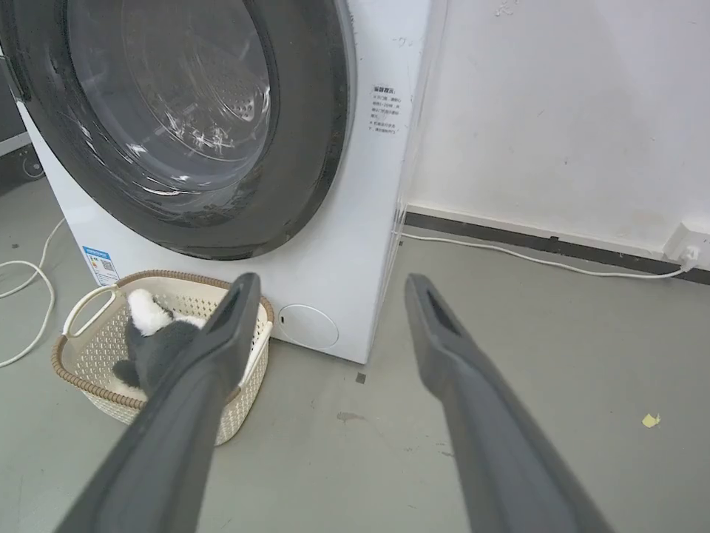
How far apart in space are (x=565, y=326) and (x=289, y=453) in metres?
0.638

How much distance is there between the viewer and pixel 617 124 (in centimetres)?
80.7

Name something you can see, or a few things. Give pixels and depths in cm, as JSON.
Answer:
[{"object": "wall socket", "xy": [694, 239], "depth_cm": 87.8}]

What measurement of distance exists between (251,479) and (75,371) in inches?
12.10

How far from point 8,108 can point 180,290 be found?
96.1cm

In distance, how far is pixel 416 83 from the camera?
36.4cm

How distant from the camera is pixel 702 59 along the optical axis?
0.707 metres

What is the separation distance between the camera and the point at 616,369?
0.745 meters

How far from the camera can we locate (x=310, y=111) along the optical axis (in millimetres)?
359

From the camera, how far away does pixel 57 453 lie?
51.0cm

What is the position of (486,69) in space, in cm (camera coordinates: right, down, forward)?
(28.1, -42.4, 79.6)

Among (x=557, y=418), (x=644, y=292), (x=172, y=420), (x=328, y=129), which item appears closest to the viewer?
(x=172, y=420)

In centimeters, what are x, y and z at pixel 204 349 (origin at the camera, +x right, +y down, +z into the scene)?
(-3.4, 1.8, 7.9)

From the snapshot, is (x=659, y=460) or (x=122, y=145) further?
(x=659, y=460)

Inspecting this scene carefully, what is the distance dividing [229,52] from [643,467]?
2.796 ft

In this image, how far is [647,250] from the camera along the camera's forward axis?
95.0 cm

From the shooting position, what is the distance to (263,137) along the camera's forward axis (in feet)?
1.528

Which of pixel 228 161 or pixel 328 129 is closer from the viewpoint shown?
pixel 328 129
